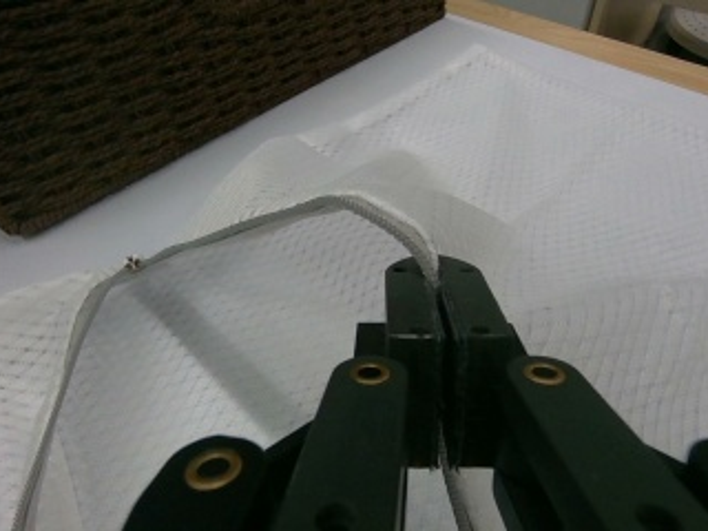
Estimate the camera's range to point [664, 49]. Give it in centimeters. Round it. 160 cm
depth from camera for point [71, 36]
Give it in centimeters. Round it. 23 cm
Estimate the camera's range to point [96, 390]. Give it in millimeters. 200 mm
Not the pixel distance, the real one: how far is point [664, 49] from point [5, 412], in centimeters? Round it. 203 cm
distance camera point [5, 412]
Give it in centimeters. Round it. 20 cm
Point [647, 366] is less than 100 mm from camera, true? No
